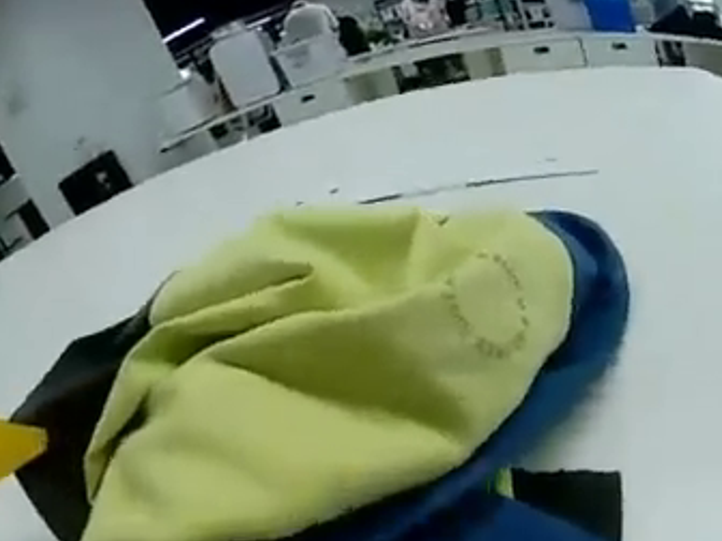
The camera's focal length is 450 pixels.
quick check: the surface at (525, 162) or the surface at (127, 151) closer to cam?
The surface at (525, 162).
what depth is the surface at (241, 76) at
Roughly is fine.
~212 centimeters.
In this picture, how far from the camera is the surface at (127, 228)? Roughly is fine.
~66 centimeters.
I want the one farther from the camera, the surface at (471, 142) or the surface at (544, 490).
The surface at (471, 142).
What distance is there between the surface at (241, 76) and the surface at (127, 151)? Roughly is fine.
~88 centimeters.
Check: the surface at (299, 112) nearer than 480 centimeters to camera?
Yes.
